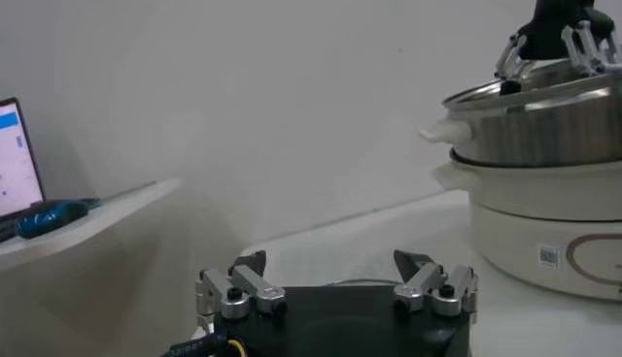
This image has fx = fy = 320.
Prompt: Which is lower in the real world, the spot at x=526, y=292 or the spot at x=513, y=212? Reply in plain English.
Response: Of the spot at x=526, y=292 and the spot at x=513, y=212, the spot at x=526, y=292 is lower.

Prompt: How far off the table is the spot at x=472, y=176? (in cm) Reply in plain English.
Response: Relative to the table, the height of the spot at x=472, y=176 is 13.2 cm.

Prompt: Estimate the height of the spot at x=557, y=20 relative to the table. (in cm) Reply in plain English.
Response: Measured up from the table, the spot at x=557, y=20 is at 27.1 cm.

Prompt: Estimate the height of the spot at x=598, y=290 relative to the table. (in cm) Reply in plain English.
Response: Relative to the table, the height of the spot at x=598, y=290 is 2.3 cm.

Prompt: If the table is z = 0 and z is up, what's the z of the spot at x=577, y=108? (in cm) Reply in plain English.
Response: The spot at x=577, y=108 is 19.6 cm above the table.

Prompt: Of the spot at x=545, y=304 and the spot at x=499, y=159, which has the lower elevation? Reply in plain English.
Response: The one that's lower is the spot at x=545, y=304.

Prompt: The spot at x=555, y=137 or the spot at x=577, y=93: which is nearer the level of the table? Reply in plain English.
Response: The one that's lower is the spot at x=555, y=137.

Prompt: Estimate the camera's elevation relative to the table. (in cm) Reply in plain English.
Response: The camera is 25.7 cm above the table.

